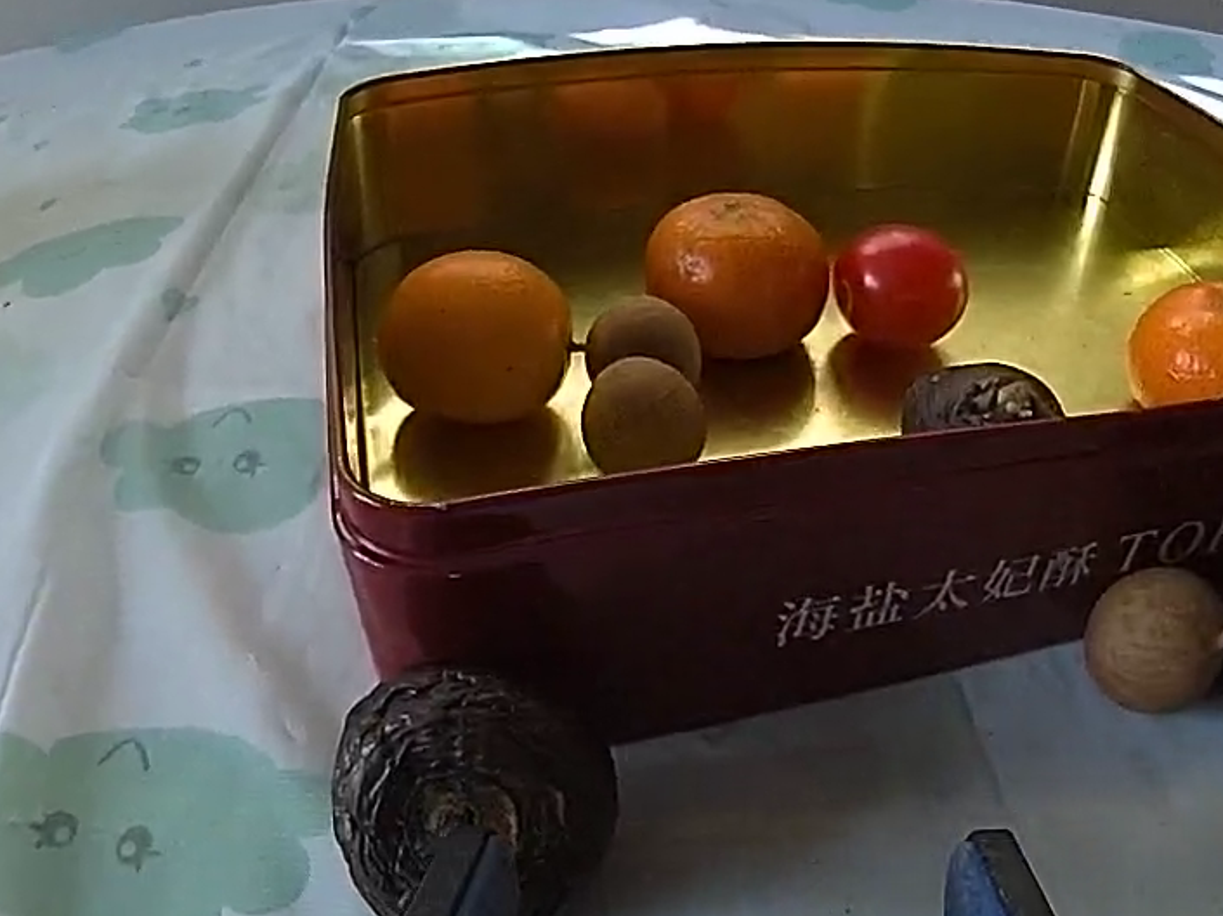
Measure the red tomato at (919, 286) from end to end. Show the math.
Real span ≈ 3.1 cm
Edges: (833, 286), (967, 286)
Span in pixels = 967 - 833 = 134 px
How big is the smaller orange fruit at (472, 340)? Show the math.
Real span ≈ 3.5 cm
Edges: (459, 422), (488, 251)
Span in pixels = √((488 - 459)² + (422 - 251)²) = 173 px
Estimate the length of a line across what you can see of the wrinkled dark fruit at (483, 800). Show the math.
Real span ≈ 3.7 cm
Edges: (332, 787), (615, 813)
Span in pixels = √((615 - 332)² + (813 - 787)²) = 284 px
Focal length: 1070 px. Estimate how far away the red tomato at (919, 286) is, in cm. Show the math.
Depth = focal length · real span / span in pixels = 1070 · 3.1 / 134 = 24.8 cm
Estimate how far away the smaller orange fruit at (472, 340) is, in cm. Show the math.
Depth = focal length · real span / span in pixels = 1070 · 3.5 / 173 = 21.6 cm
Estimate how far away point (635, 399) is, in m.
0.195
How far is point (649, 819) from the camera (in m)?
0.155
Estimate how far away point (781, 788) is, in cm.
16.0
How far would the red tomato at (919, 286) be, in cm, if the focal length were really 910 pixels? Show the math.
Depth = focal length · real span / span in pixels = 910 · 3.1 / 134 = 21.1 cm
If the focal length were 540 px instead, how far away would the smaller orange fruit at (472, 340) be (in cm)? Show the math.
Depth = focal length · real span / span in pixels = 540 · 3.5 / 173 = 10.9 cm
